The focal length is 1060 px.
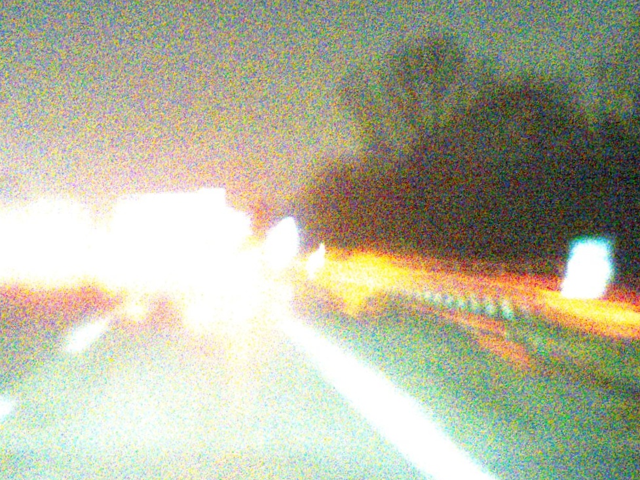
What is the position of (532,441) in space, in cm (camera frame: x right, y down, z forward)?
(176, 160, 898)

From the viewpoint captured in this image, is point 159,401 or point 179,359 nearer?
point 159,401

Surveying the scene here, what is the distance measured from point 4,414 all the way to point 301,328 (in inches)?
450

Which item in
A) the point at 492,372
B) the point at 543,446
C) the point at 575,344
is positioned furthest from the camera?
the point at 575,344

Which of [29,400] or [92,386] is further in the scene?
[92,386]

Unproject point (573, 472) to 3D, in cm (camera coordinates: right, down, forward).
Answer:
(181, 159, 777)

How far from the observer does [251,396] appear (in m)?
11.1

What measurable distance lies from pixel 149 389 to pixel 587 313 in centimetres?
962

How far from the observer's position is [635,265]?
18263 mm

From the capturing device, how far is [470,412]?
10.4 metres

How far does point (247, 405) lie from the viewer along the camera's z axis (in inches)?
414

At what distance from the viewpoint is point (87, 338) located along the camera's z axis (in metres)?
17.9

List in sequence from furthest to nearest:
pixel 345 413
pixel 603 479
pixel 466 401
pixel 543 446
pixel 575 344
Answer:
pixel 575 344 > pixel 466 401 > pixel 345 413 > pixel 543 446 > pixel 603 479

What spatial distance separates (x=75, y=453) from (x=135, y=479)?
46.9 inches

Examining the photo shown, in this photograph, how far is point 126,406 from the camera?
1009 cm

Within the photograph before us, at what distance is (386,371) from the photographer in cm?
1357

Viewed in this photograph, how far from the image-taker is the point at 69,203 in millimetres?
54577

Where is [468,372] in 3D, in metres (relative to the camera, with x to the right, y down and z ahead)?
(1.93, 1.66, 14.04)

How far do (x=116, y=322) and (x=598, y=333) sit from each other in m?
9.54

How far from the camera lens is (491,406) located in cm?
1080

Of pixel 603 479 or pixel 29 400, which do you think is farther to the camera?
pixel 29 400

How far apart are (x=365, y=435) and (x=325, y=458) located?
108 centimetres

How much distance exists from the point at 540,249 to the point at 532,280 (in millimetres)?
524
